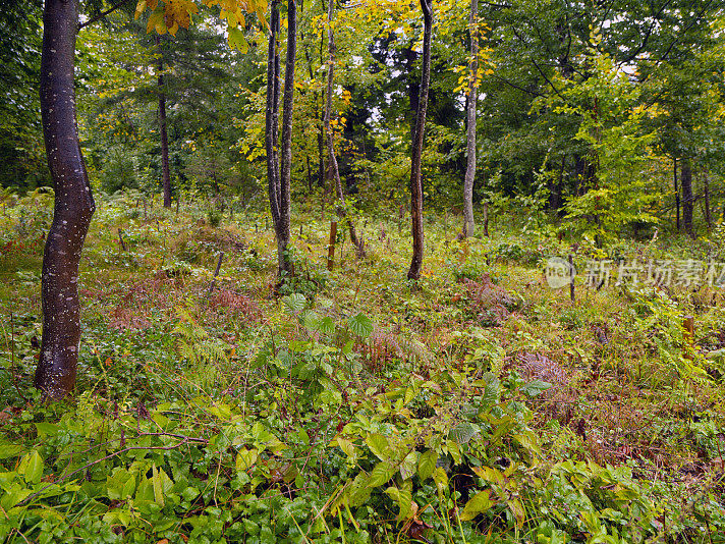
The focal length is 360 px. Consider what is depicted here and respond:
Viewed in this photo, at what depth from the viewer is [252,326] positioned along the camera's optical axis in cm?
412

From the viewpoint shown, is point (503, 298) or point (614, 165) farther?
point (614, 165)

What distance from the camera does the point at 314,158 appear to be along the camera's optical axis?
1204cm

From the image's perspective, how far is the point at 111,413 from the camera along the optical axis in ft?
7.65

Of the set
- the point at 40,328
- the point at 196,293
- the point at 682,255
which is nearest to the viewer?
the point at 40,328

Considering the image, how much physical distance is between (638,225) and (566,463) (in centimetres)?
1680

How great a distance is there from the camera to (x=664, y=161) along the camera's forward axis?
51.7 feet

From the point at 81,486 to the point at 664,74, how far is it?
1492 cm

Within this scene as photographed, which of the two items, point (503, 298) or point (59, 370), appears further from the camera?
point (503, 298)

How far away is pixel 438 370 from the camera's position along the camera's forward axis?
3.22m

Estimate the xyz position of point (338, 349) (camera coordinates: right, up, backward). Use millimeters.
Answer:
(-229, -744, -3476)

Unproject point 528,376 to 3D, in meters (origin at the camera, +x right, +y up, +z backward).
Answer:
(1.60, -1.00, -3.48)

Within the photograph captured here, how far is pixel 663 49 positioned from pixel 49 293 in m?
15.8

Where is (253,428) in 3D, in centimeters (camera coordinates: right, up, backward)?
(-63, -90, -210)

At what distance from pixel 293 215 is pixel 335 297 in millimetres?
9725

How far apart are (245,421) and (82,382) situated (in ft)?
5.26

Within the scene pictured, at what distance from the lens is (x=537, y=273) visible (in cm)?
718

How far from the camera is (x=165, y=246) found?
7.50 m

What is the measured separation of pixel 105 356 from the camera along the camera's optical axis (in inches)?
128

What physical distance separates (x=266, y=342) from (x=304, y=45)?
29.1ft

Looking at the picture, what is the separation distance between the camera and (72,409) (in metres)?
2.42

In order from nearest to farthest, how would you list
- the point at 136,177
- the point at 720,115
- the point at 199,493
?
the point at 199,493, the point at 720,115, the point at 136,177

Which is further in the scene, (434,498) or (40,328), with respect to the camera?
(40,328)
